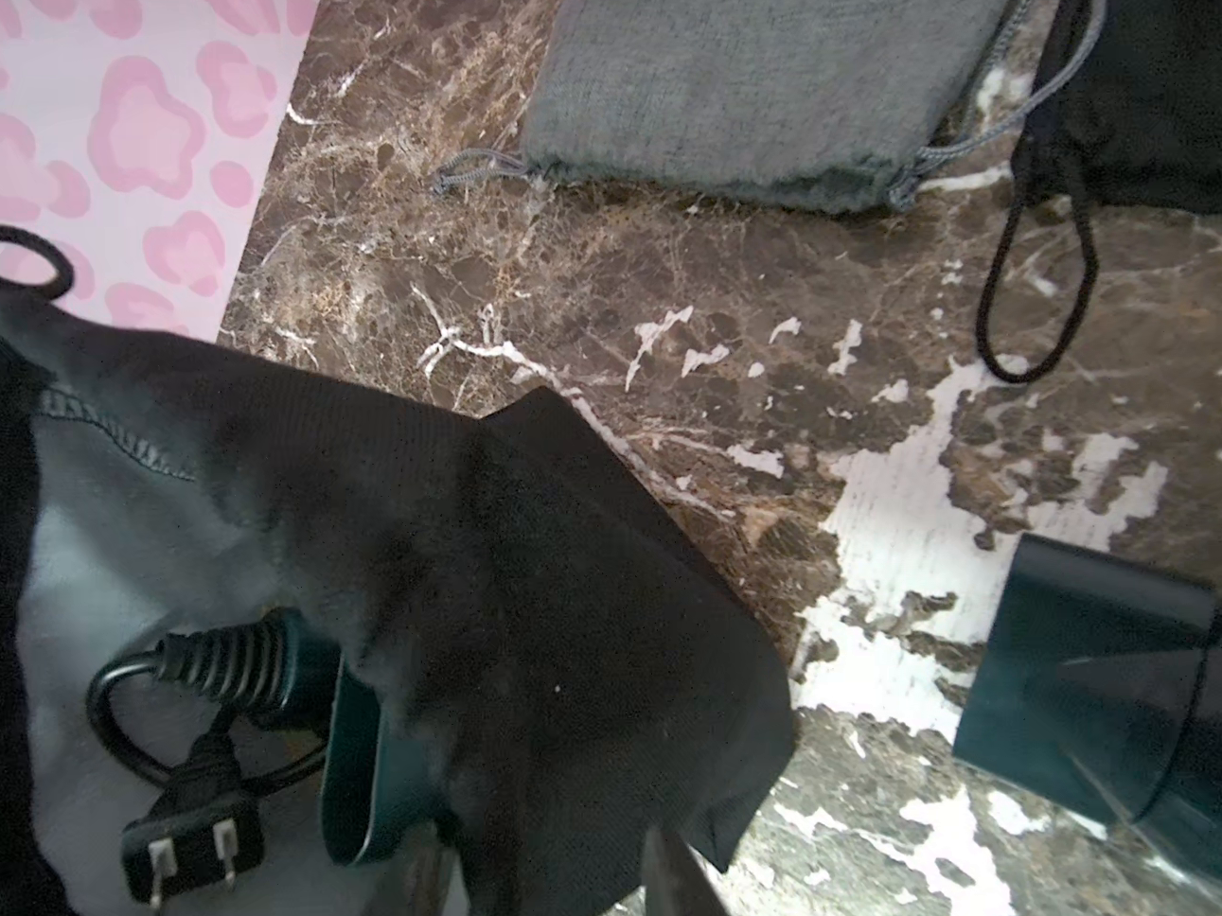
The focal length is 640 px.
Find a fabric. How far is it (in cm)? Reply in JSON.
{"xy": [760, 62], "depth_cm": 27.1}
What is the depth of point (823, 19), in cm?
26.2
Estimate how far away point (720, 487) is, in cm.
26.3
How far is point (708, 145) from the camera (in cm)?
26.9
